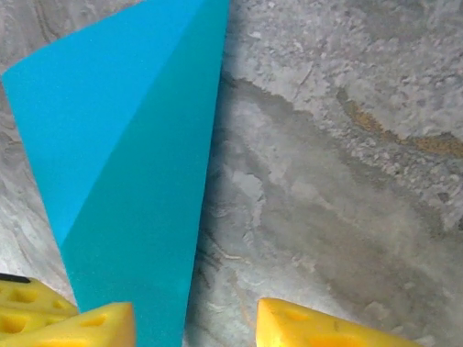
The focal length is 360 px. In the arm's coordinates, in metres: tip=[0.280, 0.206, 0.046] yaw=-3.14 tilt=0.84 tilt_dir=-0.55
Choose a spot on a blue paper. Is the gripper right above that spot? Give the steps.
Blue paper: at (134, 161)
Where the gripper would land: (264, 286)
Gap right in the picture ≈ -0.038 m
Gap up in the picture ≈ 0.042 m
Picture right, in the arm's axes = (cos(yaw), sin(yaw)) = (cos(-3.14), sin(-3.14)) = (-1.000, -0.002)
Picture up, in the arm's axes = (-sin(yaw), cos(yaw)) = (0.002, -1.000)
Move = gap right × picture right + gap up × picture up = -0.038 × (-1.000, -0.002) + 0.042 × (0.002, -1.000) = (0.038, -0.042) m
Goal = tip + move = (0.280, 0.206) + (0.038, -0.042) = (0.318, 0.164) m
Length of the move = √(0.038² + (-0.042)²) = 0.057 m
Lined up (within 0.02 m)? 0.057 ≥ 0.02, so no
